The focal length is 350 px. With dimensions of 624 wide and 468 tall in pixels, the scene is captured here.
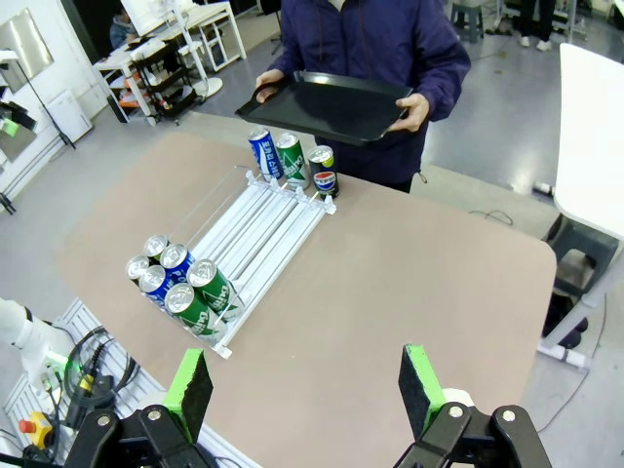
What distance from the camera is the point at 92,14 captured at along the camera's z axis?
283.0cm

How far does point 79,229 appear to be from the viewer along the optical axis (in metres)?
0.914

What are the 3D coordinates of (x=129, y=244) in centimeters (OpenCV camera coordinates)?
(-46.8, 0.2, 82.4)

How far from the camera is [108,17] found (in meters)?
3.002

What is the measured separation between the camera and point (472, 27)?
2.877 m

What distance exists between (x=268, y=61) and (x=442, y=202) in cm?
246.1

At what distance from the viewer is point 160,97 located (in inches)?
107.87

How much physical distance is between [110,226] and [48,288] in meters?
1.797

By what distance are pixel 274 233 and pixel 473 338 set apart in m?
0.439

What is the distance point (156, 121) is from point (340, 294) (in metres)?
3.046

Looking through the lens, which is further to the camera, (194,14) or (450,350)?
(194,14)

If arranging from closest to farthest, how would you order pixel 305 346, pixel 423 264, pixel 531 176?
pixel 305 346
pixel 423 264
pixel 531 176

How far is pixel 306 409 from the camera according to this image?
0.518 m

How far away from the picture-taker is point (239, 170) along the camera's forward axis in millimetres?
896

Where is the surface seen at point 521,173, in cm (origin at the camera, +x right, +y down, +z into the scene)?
(125.0, -42.2, 185.3)

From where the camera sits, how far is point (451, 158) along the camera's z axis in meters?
2.021

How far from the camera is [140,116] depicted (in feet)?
10.437

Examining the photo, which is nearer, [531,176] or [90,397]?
[90,397]

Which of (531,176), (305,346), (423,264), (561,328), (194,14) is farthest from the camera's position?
(194,14)

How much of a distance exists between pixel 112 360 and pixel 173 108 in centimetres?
255.9

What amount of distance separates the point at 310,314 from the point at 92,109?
427.3cm

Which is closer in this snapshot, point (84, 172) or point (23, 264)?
point (23, 264)

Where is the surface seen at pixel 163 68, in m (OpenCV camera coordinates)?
(-1.319, -1.540, 2.679)
